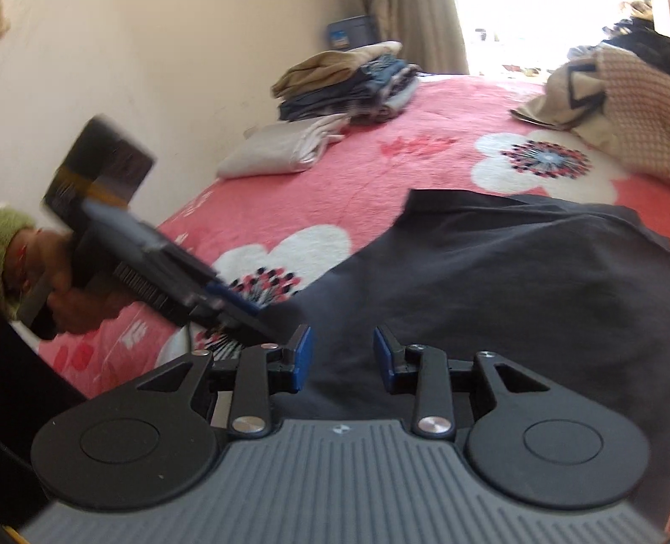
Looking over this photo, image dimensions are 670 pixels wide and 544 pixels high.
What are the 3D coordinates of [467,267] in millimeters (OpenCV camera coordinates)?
(87, -2, 195)

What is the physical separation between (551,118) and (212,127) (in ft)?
4.378

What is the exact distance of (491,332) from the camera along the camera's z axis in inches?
6.60

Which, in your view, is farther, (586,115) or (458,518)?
(586,115)

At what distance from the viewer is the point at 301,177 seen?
47.6cm

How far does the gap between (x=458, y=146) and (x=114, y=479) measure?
0.515m

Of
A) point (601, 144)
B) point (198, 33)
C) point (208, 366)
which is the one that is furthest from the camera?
point (198, 33)

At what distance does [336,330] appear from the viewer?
196mm

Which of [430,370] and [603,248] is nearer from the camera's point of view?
[430,370]

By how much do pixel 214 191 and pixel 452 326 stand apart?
0.509m

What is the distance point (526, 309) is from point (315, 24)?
1.957 metres

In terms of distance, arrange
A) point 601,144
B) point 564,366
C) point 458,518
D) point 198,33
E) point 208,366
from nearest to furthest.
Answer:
point 458,518 < point 208,366 < point 564,366 < point 601,144 < point 198,33

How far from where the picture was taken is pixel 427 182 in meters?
0.381

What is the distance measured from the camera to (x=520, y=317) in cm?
16.3

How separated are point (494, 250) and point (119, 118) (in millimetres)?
1335

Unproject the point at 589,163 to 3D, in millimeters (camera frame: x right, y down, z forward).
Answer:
(356, -150, 314)

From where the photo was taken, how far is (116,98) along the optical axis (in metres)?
0.869

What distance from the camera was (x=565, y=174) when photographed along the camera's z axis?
31.3cm

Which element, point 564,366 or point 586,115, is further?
point 586,115

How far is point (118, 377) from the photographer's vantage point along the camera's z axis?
27.9cm

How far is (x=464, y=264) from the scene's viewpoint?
19.8cm

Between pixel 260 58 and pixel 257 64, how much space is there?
0.145 feet

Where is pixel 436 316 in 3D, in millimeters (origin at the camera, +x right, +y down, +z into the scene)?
(63, 28, 189)
